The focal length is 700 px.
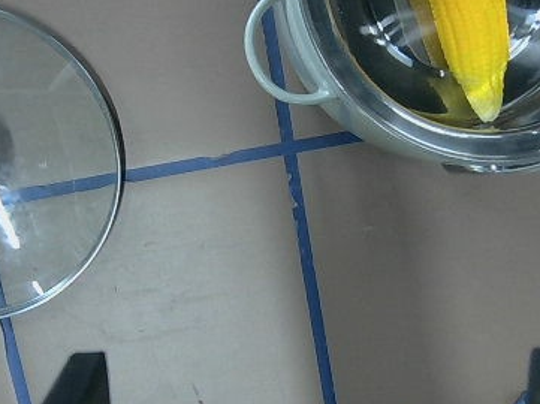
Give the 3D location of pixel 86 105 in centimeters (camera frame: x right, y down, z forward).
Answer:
(-13.6, -7.2, 51.8)

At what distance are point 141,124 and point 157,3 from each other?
0.292 feet

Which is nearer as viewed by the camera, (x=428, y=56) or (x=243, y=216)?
(x=428, y=56)

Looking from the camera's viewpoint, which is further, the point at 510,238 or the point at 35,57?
the point at 510,238

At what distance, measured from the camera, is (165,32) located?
51.2 cm

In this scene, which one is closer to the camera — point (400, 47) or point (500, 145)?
point (500, 145)

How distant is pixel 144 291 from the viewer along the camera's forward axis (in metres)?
0.544

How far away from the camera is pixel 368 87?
1.285 ft

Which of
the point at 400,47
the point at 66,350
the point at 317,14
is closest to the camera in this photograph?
the point at 317,14

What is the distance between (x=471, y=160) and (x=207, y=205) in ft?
0.703

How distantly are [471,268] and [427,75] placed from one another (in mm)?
166

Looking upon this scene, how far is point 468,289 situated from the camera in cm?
55.7

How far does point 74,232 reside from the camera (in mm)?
533

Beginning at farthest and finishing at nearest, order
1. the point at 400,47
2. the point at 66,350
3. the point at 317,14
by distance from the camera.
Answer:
the point at 66,350 → the point at 400,47 → the point at 317,14

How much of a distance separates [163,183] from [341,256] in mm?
149

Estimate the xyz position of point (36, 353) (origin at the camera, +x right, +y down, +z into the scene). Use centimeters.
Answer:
(-18.3, 11.9, 54.7)

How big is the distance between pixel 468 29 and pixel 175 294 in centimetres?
28.8

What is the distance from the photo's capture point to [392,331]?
22.03 inches

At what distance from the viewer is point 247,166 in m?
0.532

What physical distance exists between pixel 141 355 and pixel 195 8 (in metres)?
0.270

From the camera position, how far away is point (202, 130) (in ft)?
1.725

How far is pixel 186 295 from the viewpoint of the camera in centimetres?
54.6

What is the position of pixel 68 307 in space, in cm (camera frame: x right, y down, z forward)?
(-15.7, 8.2, 54.3)
